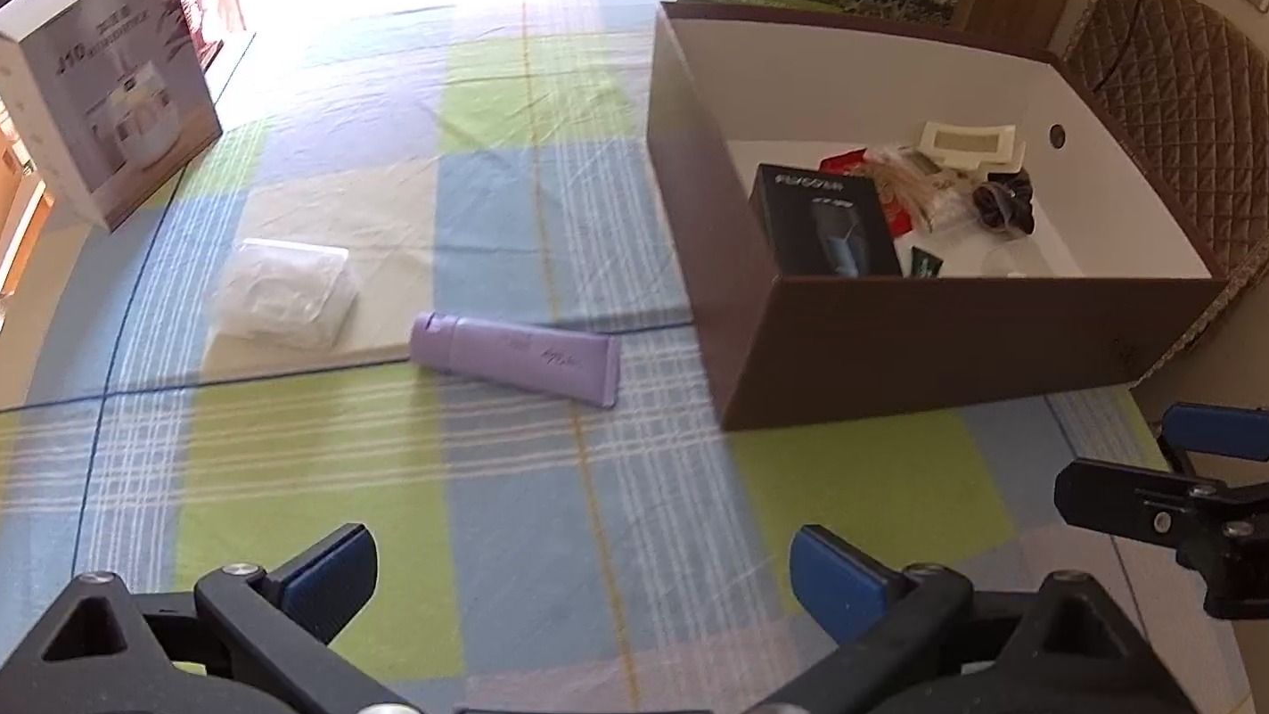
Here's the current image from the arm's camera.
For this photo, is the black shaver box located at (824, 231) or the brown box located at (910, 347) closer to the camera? brown box
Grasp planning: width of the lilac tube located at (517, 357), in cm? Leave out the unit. 3
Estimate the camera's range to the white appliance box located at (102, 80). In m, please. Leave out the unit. 0.34
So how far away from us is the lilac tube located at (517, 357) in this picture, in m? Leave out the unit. 0.35
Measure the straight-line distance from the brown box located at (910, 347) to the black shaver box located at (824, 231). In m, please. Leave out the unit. 0.10
